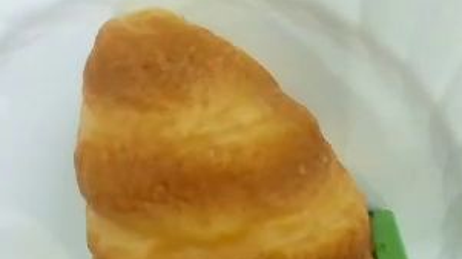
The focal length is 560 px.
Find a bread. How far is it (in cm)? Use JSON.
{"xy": [218, 242], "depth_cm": 9.4}
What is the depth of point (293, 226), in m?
0.096
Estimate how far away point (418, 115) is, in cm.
11.3
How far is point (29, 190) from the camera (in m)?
0.127
